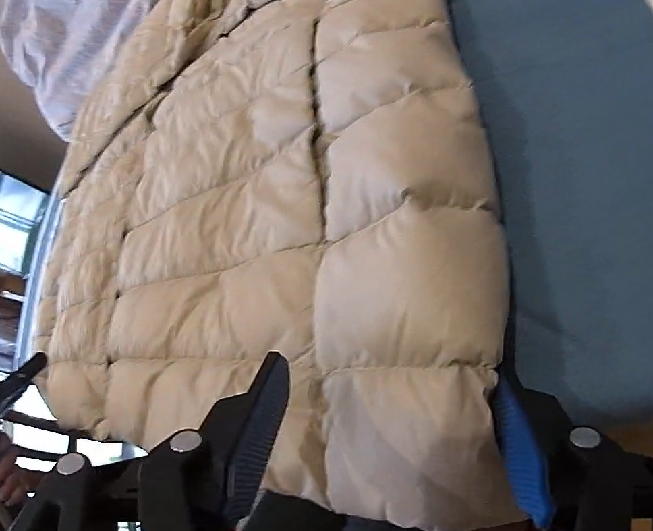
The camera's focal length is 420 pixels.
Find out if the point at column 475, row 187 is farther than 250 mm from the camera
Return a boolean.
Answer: false
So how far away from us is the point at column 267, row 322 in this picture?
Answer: It's about 150 mm away.
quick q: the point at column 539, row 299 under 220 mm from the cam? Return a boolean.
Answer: true
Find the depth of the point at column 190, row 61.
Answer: Maybe 323 mm.
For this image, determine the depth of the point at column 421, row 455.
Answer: Roughly 93 mm.
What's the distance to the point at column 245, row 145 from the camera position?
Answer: Looks like 203 mm.
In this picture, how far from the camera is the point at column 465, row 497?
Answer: Close to 90 mm.
